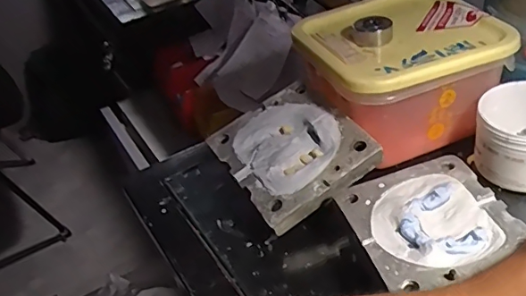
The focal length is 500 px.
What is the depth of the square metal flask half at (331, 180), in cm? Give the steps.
Edges: (250, 201), (357, 124)
True size ≈ 11.6 cm
Size in pixels = √((357 - 250)² + (201 - 124)²) = 132 px
Depth = focal length · true size / size in pixels = 500 · 11.6 / 132 = 43.9 cm
